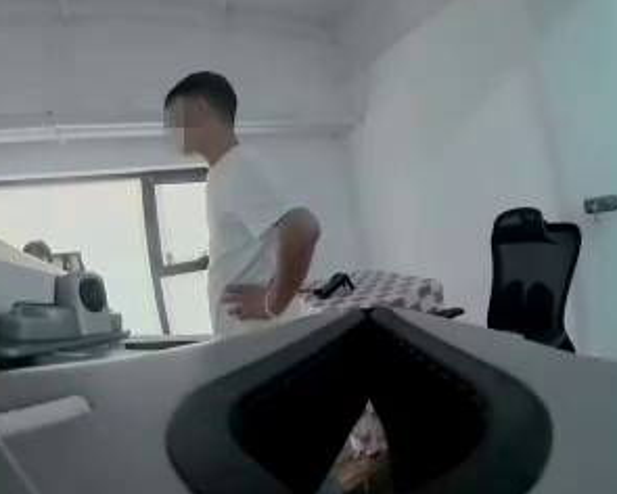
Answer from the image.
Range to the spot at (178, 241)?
3.100 m

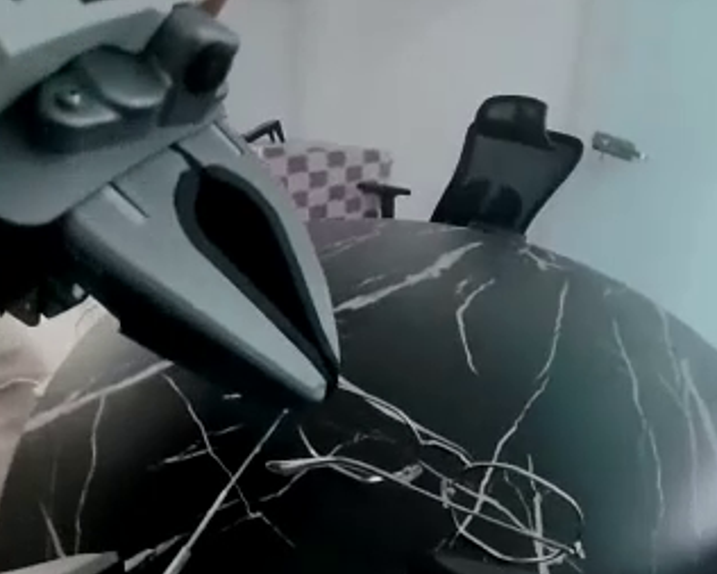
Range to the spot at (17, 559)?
0.065 m

